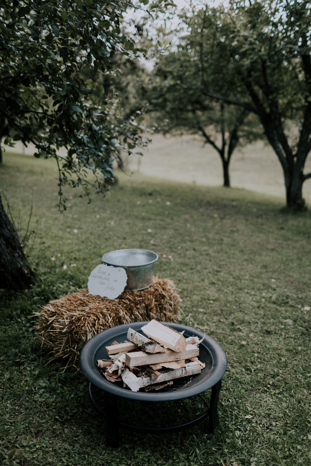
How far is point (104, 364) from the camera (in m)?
1.985
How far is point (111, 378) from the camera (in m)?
1.890
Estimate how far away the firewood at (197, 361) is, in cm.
205.9
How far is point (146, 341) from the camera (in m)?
1.953
